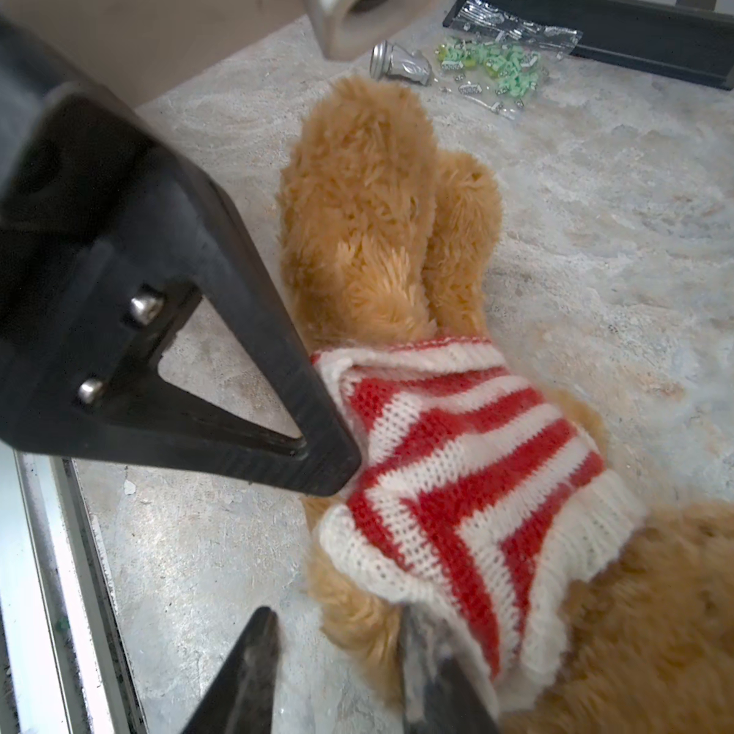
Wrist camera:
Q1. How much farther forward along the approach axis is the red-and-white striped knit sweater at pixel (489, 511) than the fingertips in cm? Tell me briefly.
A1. 1.4 centimeters along the approach axis.

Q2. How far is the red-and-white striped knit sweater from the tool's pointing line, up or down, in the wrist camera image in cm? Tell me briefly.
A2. A correction of 2.0 centimeters up.

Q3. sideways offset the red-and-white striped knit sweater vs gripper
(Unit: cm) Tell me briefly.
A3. Around 3.9 centimeters to the right.

